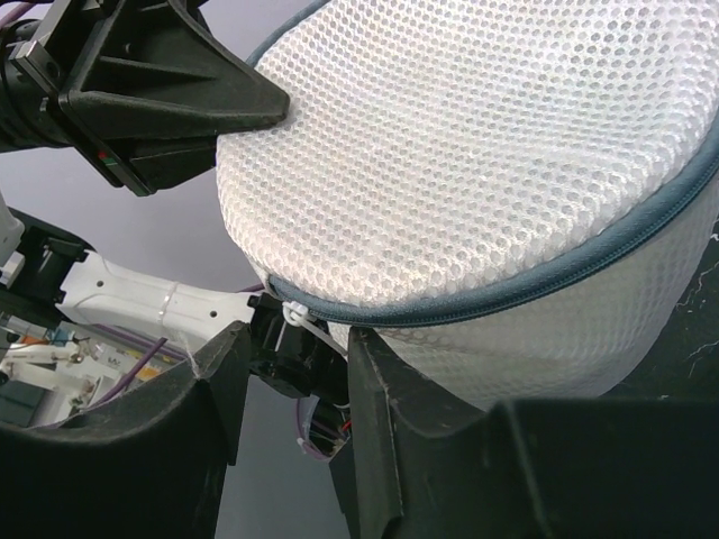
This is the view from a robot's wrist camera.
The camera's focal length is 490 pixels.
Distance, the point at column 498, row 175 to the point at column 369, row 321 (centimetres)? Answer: 5.3
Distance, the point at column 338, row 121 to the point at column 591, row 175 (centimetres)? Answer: 8.3
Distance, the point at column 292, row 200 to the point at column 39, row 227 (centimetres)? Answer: 44.3
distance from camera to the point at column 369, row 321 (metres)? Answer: 0.131
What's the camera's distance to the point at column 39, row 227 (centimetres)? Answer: 47.1
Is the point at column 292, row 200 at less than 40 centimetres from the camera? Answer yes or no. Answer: Yes.
